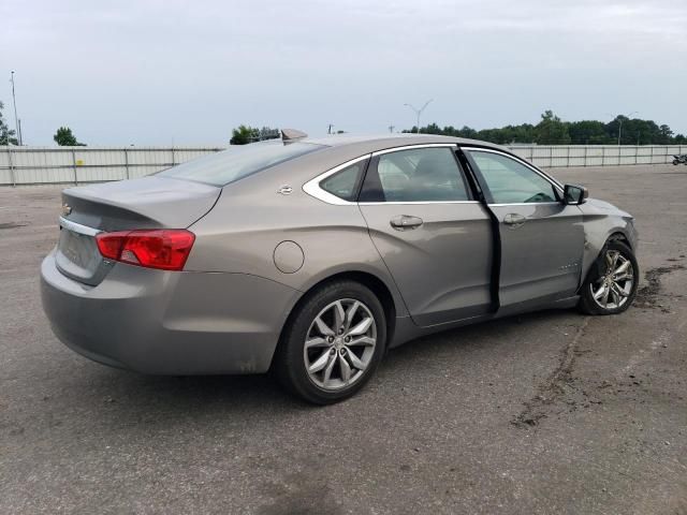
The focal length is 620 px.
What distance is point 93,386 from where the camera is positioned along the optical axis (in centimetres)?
379

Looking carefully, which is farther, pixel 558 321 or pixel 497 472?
pixel 558 321

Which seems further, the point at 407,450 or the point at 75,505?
the point at 407,450

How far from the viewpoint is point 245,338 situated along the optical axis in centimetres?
312

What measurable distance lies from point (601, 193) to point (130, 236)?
2041cm

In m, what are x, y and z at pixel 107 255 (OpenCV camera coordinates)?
(-1.16, -0.01, 3.03)

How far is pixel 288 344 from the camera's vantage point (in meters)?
3.25

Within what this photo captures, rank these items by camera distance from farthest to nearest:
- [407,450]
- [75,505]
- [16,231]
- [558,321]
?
[16,231] > [558,321] > [407,450] > [75,505]

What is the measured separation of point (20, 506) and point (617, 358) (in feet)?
12.0

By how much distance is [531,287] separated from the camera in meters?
4.52

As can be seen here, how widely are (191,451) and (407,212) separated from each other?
71.6 inches

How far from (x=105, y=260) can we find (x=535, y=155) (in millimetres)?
50736

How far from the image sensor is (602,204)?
5367mm

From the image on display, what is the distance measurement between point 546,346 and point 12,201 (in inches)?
763

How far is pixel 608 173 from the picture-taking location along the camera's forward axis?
40312 mm

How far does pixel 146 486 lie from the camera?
8.82ft

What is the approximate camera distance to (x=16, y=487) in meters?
2.68

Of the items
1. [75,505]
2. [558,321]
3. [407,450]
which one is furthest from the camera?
[558,321]

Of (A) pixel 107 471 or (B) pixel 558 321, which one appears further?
(B) pixel 558 321

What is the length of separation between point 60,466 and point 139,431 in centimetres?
43

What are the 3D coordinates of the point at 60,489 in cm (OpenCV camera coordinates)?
(-122, 100, 266)

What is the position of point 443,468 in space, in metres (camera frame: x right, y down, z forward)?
(0.46, 0.97, 2.84)

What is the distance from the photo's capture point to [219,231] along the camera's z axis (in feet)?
9.94
